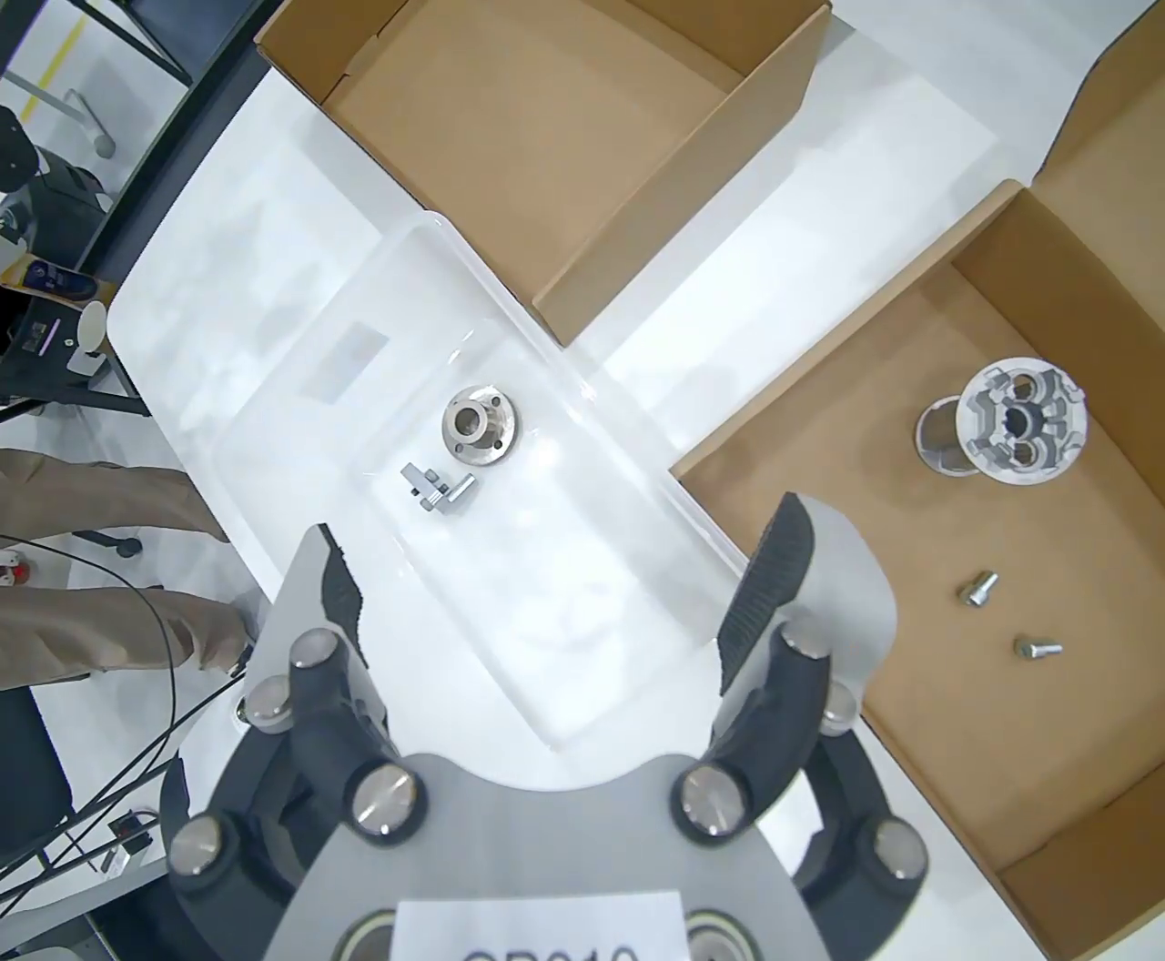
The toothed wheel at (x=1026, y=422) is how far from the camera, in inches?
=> 7.2 in
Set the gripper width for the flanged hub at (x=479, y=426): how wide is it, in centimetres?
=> 5.6 cm
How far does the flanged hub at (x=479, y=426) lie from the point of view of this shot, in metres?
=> 0.292 m
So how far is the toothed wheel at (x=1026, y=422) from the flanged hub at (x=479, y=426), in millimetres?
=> 286 mm
